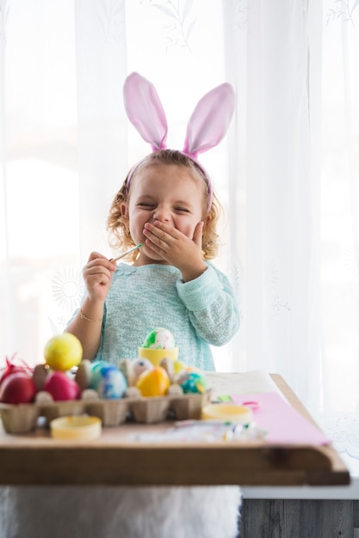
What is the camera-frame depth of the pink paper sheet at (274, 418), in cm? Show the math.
Edge pixels: (232, 395), (328, 442)
True size across the view ≈ 12.4 cm
Apparent size = sqrt((328 - 232)^2 + (442 - 395)^2) = 107 px
Focal length ≈ 600 px
Distance = focal length * true size / apparent size = 600 * 12.4 / 107 = 69.5 cm
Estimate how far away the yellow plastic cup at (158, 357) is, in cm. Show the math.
Edge pixels: (138, 356), (178, 356)
True size across the view ≈ 5.7 cm
Apparent size = 178 - 138 = 40 px
Distance = focal length * true size / apparent size = 600 * 5.7 / 40 = 85.5 cm
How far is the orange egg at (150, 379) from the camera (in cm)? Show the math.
Edge pixels: (136, 383), (169, 383)
True size across the view ≈ 3.9 cm
Apparent size = 169 - 136 = 33 px
Distance = focal length * true size / apparent size = 600 * 3.9 / 33 = 70.9 cm
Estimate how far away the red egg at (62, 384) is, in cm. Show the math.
Edge pixels: (44, 388), (79, 388)
True size across the view ≈ 4.0 cm
Apparent size = 79 - 44 = 35 px
Distance = focal length * true size / apparent size = 600 * 4.0 / 35 = 68.6 cm
